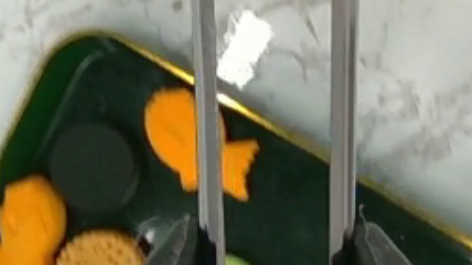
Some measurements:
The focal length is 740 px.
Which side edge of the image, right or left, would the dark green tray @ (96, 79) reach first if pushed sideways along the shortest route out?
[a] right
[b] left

b

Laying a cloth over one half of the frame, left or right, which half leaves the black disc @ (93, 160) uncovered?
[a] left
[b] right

b

